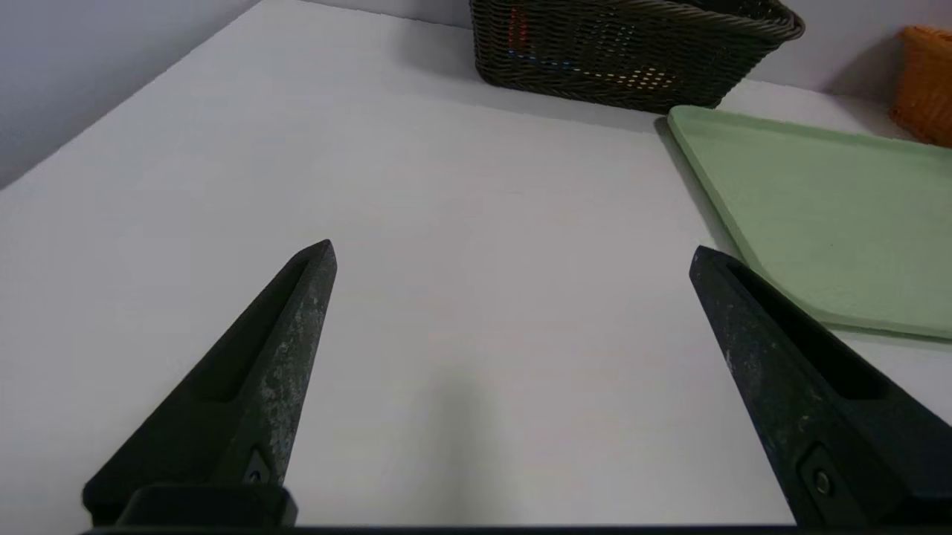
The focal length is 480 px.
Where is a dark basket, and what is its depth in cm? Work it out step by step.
Position in the image: (642, 54)
Edge pixels: (475, 56), (764, 56)
Apparent size = 764 - 475 = 289 px
Real size ~ 24.8 cm
Distance = focal length * real size / apparent size = 480 * 24.8 / 289 = 41.2 cm
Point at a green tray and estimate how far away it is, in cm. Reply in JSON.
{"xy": [831, 199], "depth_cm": 38.1}
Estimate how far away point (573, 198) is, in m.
0.33
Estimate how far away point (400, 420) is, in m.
0.19
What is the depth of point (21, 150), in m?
0.30
